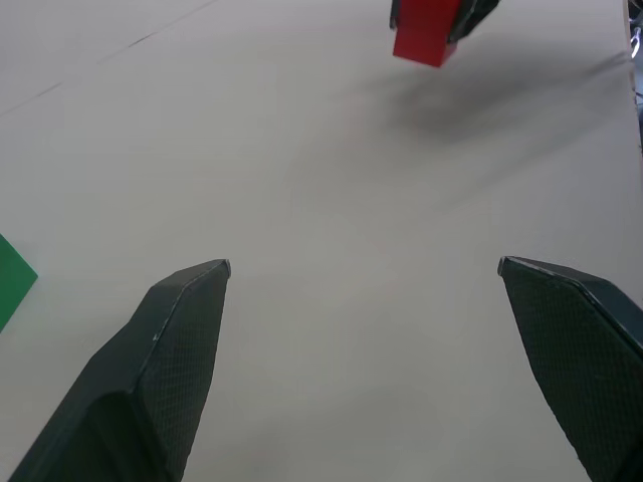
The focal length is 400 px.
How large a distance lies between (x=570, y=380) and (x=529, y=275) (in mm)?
24

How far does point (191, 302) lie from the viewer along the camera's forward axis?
0.074 meters

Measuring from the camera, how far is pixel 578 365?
0.232ft

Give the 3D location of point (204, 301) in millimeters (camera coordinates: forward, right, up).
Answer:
(82, -24, -12)

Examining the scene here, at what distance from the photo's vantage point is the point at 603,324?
66 millimetres

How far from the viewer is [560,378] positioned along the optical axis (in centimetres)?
7.6

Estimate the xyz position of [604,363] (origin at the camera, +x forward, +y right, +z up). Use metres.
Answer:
(0.065, 0.047, -0.020)

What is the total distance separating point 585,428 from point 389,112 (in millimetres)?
226

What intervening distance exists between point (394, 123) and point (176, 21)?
24.4cm

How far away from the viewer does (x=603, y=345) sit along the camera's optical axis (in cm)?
6.5

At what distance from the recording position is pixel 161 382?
6.2 centimetres

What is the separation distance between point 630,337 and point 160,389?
0.074 m

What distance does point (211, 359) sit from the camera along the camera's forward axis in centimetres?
8.4

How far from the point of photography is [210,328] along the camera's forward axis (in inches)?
3.32

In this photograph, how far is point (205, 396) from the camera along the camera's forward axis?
78 millimetres

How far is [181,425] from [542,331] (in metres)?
0.073

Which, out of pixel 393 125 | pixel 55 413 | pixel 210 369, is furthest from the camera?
pixel 393 125

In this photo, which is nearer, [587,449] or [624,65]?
[587,449]

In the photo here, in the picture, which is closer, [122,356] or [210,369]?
[122,356]

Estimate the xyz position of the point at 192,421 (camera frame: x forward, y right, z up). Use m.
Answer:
(0.071, -0.023, -0.032)

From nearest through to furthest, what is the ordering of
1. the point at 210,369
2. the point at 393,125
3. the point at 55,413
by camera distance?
the point at 55,413 → the point at 210,369 → the point at 393,125

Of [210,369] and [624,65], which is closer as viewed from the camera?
[210,369]
